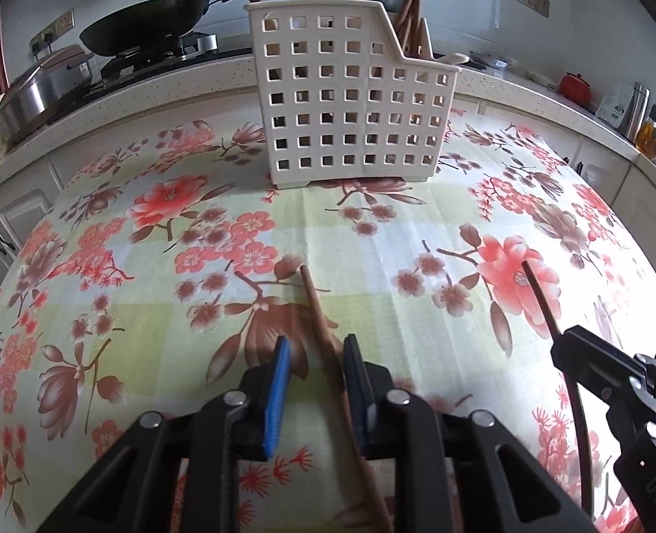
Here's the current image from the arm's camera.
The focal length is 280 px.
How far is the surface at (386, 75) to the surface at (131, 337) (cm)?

It comes to 23.2 centimetres.

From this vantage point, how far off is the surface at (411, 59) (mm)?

I'd estimate 147 millimetres.

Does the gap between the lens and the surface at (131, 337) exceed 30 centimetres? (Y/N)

N

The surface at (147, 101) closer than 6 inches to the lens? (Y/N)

N

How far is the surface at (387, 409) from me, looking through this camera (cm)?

That's 7.3 centimetres.

